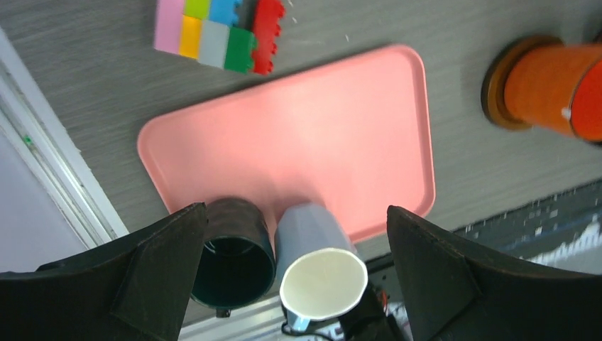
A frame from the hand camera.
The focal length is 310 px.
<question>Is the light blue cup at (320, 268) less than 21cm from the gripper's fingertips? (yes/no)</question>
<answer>yes</answer>
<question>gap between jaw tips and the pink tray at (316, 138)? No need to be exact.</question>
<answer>20cm</answer>
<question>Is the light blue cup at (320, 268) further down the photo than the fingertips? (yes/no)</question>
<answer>yes</answer>
